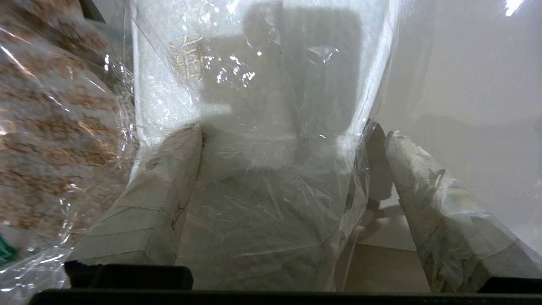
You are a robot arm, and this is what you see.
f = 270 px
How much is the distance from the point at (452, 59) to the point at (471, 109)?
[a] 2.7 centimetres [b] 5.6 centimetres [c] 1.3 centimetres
a
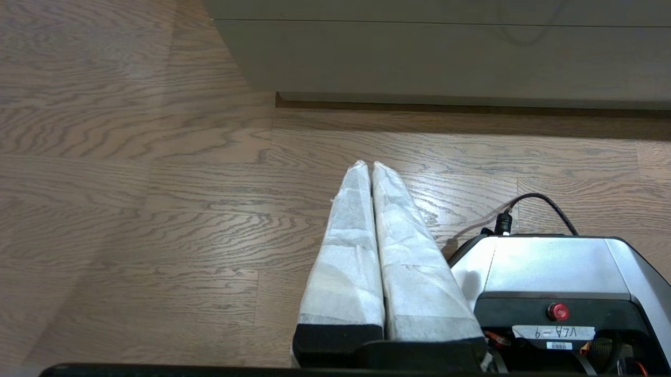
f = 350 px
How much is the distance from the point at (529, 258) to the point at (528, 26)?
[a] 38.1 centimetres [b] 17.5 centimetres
a
